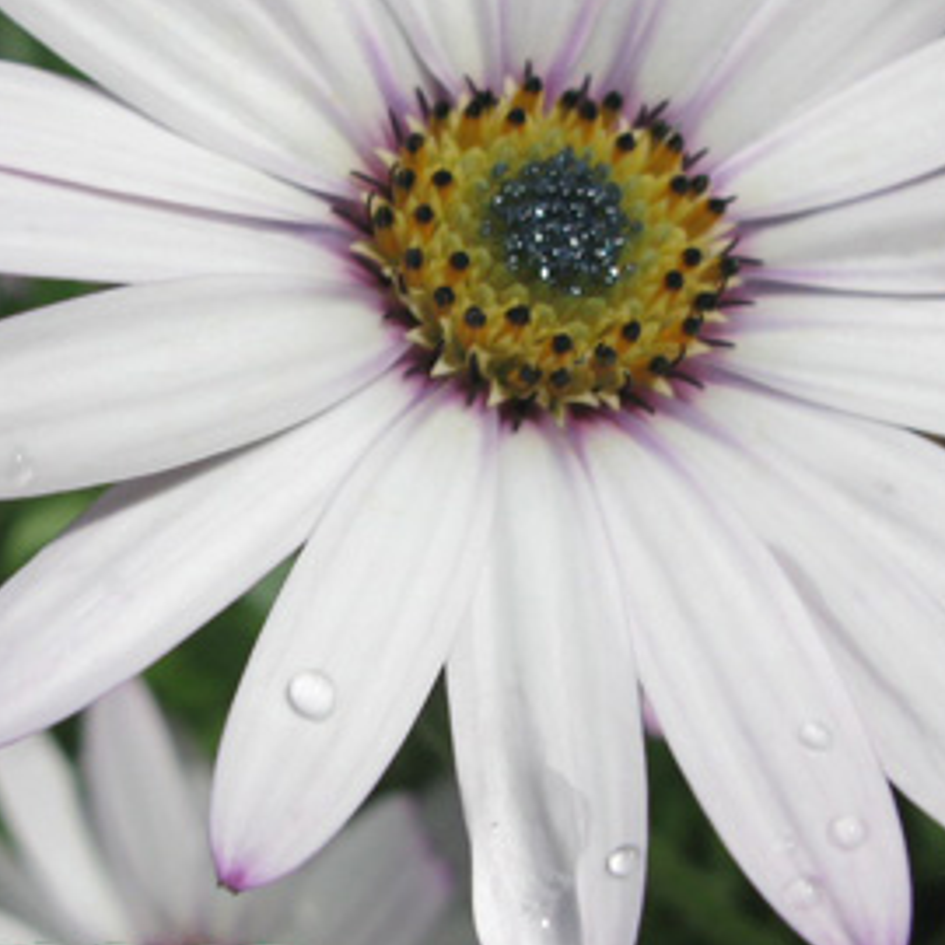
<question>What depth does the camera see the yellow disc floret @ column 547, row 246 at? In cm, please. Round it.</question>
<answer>~13cm</answer>
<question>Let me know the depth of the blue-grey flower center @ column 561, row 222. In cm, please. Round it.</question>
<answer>~13cm</answer>
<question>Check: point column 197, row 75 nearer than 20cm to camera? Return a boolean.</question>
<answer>true</answer>
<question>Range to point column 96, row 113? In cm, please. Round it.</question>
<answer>~12cm</answer>
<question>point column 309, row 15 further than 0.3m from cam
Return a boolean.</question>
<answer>false</answer>
